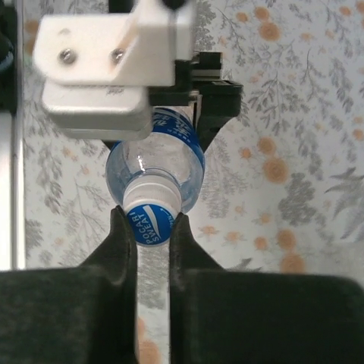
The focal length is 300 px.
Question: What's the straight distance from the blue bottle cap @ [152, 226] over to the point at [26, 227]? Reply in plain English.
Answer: Roughly 35.0 cm in a straight line.

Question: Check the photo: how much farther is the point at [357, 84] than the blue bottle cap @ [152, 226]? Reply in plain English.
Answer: The point at [357, 84] sits 41.9 cm further back.

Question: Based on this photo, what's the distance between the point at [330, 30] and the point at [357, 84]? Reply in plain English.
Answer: About 11.6 cm, straight-line.

